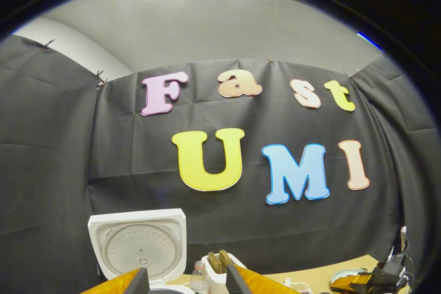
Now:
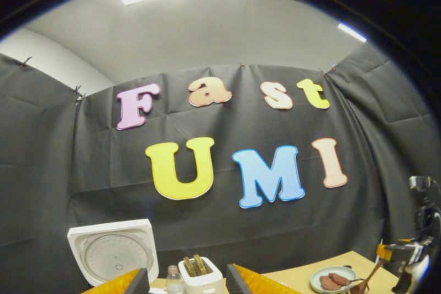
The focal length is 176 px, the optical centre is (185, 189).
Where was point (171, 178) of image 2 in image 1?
[198, 168]
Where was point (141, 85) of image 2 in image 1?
[168, 72]
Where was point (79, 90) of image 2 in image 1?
[101, 76]
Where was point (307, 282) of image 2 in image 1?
[327, 283]
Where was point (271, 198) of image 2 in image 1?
[297, 196]
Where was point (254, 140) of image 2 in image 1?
[283, 135]
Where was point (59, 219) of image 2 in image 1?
[74, 206]
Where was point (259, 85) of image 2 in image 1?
[288, 82]
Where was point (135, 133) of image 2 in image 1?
[160, 120]
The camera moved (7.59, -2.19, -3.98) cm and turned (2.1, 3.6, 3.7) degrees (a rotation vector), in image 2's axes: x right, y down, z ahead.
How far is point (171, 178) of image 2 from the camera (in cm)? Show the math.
Match in image 1: (198, 168)
Lens distortion: small
With the camera's turn undone = (198, 168) rotated by (-2.1, -3.6, -3.7) degrees = (186, 174)
Disparity in x = 186 - 171 = 15 px
Pixels from centre = 186 - 185 = 1 px
Depth = (focal length * move right - pixels from centre * move ahead) / disparity = (176 * 7.59 - 1 * (-3.98)) / 15 = (1335.84 - (-3.98)) / 15 = 1339.82 / 15 = 89.3 cm
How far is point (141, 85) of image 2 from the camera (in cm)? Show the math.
Match in image 1: (168, 72)
Lens distortion: too large to triangulate
Depth by eye ≈ 100.8 cm
